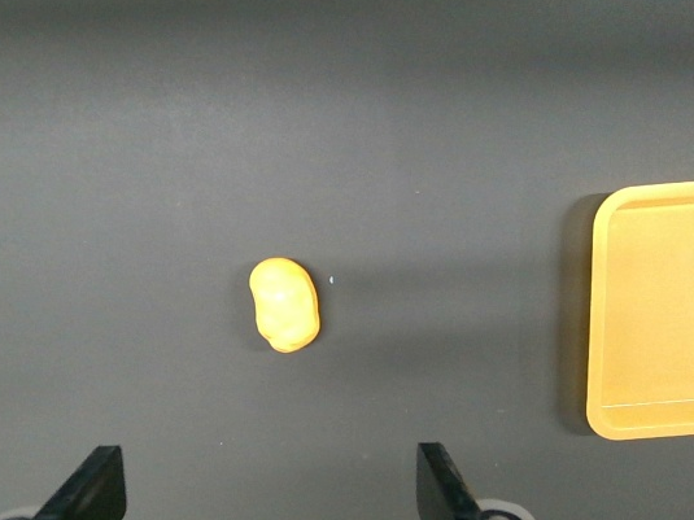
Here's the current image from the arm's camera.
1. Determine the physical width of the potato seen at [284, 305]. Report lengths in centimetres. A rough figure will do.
6 centimetres.
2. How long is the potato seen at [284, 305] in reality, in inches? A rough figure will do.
4 inches.
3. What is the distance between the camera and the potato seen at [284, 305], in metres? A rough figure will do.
0.47 metres.
